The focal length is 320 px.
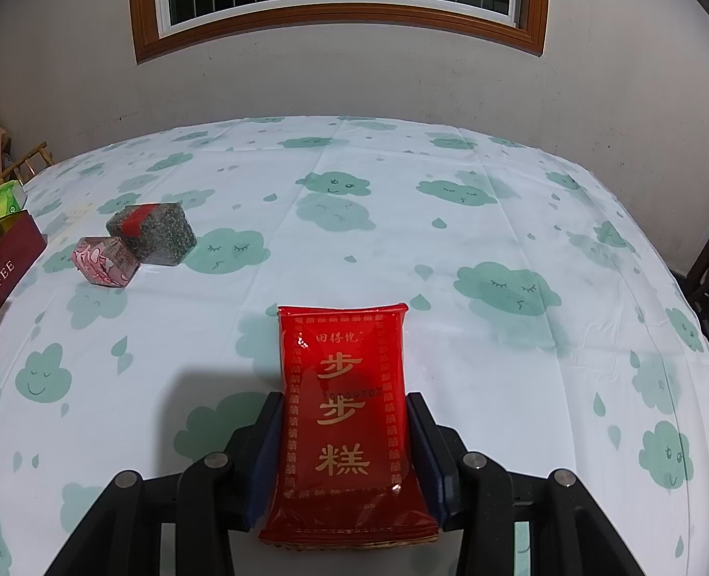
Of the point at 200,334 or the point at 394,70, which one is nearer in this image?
the point at 200,334

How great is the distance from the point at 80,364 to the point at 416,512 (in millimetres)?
191

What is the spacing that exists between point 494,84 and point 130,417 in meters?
1.220

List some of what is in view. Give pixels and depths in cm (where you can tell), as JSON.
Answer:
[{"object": "red snack packet", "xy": [348, 414], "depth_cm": 10.5}, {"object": "red band", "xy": [138, 218]}, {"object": "desk", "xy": [450, 219], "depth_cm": 23.2}, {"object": "pink block", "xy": [105, 260], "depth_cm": 15.3}]

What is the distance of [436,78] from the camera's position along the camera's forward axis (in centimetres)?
87.4

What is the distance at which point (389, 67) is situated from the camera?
87.4cm

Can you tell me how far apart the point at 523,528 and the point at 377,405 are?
0.083 m

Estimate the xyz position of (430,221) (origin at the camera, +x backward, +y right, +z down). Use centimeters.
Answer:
(-22.8, 5.7, -5.0)

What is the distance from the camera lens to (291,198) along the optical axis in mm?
246

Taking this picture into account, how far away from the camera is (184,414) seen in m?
0.117

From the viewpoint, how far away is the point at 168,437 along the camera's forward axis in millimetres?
108

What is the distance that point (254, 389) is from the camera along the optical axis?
0.424ft

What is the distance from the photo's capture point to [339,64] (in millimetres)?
883

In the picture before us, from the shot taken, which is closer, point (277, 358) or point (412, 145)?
point (277, 358)

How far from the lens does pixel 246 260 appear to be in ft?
0.624

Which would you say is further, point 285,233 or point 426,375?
point 285,233

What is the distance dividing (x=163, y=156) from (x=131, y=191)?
0.335 feet

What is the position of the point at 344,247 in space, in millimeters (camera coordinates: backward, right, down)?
(-201, -7, -26)
